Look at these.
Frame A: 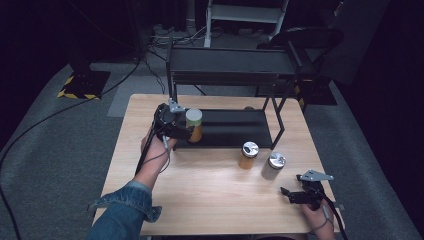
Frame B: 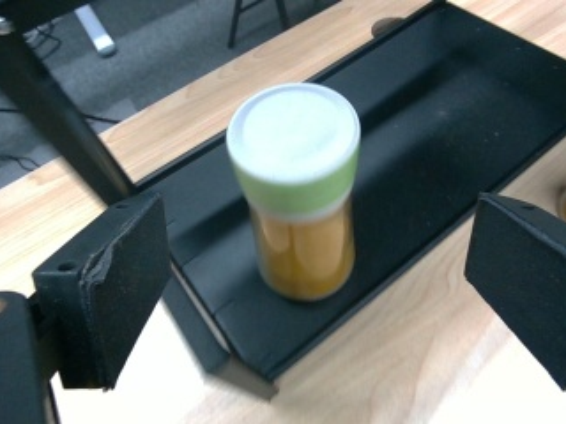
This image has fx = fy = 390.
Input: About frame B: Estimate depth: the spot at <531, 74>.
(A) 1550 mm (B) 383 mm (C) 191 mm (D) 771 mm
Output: (B)
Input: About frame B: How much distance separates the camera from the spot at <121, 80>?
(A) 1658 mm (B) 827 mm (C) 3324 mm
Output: (A)
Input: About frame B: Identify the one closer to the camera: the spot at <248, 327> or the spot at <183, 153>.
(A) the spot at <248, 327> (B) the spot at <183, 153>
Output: (A)
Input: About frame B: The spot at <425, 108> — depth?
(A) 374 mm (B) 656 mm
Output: (A)
